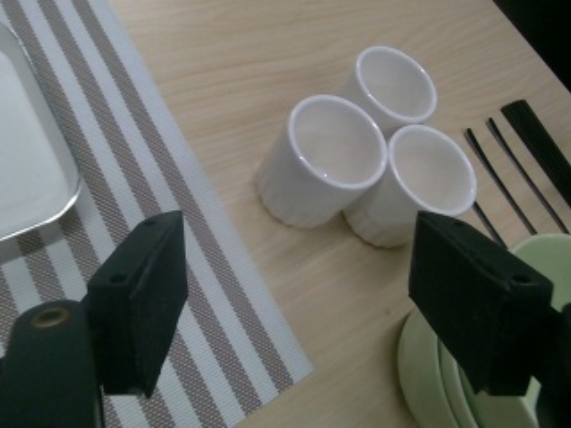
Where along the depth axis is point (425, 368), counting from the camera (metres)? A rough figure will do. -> ~0.20 metres.
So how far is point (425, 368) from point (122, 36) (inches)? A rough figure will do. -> ~12 inches.
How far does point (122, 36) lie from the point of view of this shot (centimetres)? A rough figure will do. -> ~28 centimetres.
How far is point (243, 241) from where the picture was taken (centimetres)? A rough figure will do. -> ~25 centimetres.
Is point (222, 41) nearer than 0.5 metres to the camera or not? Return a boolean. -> True
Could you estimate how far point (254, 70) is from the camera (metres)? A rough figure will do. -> ~0.31 metres.
